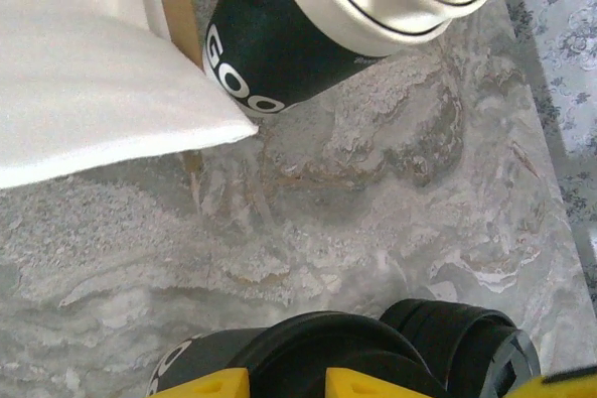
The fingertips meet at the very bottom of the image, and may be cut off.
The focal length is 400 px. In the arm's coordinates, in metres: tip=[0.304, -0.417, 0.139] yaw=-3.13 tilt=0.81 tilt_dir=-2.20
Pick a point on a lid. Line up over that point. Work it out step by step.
Lid: at (355, 347)
Spot straight below the gripper: (285, 391)
Gap right in the picture ≈ 0.025 m
Gap up in the picture ≈ 0.009 m
Picture right, in the arm's axes = (cos(yaw), sin(yaw)) = (cos(-3.13), sin(-3.13)) = (-1.000, -0.012)
Picture up, in the arm's axes = (-sin(yaw), cos(yaw)) = (0.012, -1.000)
Move = gap right × picture right + gap up × picture up = 0.025 × (-1.000, -0.012) + 0.009 × (0.012, -1.000) = (-0.025, -0.009) m
New position = tip + move = (0.304, -0.417) + (-0.025, -0.009) = (0.279, -0.426) m
Distance to move = √((-0.025)² + (-0.009)²) = 0.027 m
Lined up before moving (within 0.02 m)? 0.027 ≥ 0.02, so no
